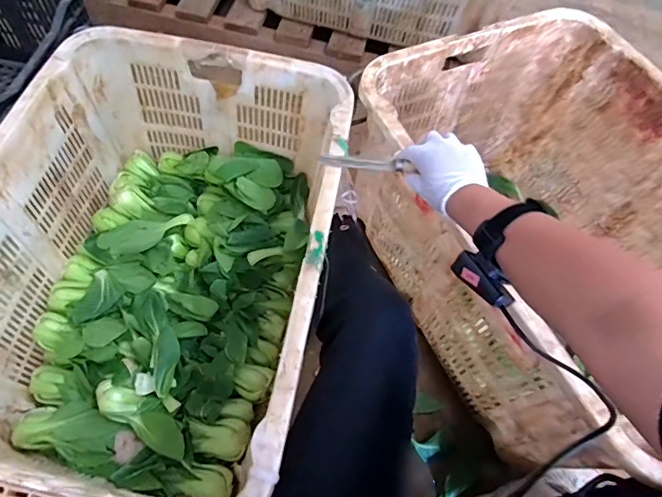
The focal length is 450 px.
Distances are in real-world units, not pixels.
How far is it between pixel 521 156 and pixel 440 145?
561mm

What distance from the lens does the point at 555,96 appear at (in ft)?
3.097

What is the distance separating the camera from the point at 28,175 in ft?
2.098

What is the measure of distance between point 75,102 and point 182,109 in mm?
187

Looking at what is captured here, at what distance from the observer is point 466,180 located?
1.787 feet

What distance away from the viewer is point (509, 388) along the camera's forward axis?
677 mm

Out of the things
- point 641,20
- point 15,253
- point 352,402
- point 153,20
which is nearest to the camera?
point 352,402

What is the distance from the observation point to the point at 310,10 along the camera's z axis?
108.0 cm

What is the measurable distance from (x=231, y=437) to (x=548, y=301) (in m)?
0.530

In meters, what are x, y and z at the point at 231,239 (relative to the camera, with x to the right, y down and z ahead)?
(-0.186, -0.017, 0.813)

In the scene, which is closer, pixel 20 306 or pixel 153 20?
pixel 20 306

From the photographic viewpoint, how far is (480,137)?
1.039m

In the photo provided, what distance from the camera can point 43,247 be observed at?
715 millimetres

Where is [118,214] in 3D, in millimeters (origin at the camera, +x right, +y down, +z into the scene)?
(-411, -65, 834)

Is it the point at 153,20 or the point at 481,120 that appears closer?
the point at 481,120

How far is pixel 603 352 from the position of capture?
1.142 feet

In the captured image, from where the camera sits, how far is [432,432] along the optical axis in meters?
0.805

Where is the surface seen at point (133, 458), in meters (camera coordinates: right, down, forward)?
(-0.327, 0.347, 0.713)

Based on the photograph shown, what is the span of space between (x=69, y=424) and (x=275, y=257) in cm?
44.0

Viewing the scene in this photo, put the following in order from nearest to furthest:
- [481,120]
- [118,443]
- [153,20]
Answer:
[118,443] < [481,120] < [153,20]

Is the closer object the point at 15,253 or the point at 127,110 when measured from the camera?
the point at 15,253

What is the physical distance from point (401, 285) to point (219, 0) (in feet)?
2.875

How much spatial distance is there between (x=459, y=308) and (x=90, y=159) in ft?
2.274
